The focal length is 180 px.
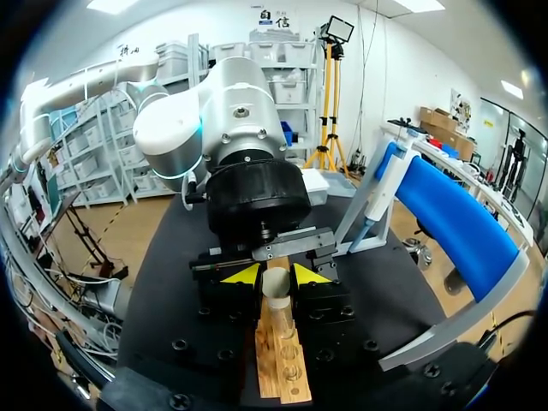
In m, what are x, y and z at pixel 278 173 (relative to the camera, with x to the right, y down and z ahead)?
(0.001, -0.015, 0.099)

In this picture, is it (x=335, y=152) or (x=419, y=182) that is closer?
(x=419, y=182)

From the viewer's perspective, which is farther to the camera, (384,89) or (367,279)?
(384,89)

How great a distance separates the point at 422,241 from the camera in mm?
1241

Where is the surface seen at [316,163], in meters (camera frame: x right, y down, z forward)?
(0.430, -0.406, 1.957)

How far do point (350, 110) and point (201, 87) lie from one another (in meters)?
2.43

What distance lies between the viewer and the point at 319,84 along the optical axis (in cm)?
140.9

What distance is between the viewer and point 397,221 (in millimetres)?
1571

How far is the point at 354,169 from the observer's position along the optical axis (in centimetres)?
246.0

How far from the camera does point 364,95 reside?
1994mm

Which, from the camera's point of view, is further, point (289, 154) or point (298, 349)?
point (289, 154)

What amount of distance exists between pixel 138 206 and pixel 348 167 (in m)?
3.00

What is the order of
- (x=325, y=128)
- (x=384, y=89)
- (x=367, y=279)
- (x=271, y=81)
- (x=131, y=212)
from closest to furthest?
(x=367, y=279), (x=271, y=81), (x=325, y=128), (x=131, y=212), (x=384, y=89)

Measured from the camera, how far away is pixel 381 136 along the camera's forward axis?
2.34m

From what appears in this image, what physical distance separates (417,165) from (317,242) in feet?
0.60

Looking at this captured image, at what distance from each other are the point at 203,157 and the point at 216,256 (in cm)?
10.2

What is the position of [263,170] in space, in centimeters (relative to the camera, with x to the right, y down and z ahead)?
(-0.8, -1.6, 9.6)

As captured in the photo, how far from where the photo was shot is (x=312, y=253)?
15.5cm

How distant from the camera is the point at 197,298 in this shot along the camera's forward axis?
0.30 metres

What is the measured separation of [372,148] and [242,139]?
285.5 centimetres

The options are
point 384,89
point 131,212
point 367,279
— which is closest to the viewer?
point 367,279

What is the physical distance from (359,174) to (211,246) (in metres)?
2.43

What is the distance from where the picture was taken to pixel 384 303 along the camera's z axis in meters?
0.27
